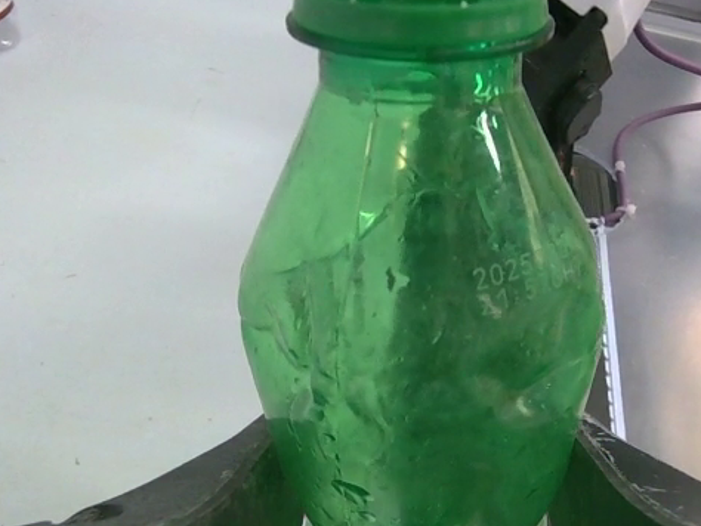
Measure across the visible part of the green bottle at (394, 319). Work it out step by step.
Physical span: about 6.1 cm
Edges: (243, 319), (601, 319)
Apparent span = 601 - 243 = 358 px
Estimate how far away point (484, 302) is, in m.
0.083
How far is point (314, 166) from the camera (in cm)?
8.3
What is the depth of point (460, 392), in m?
0.087
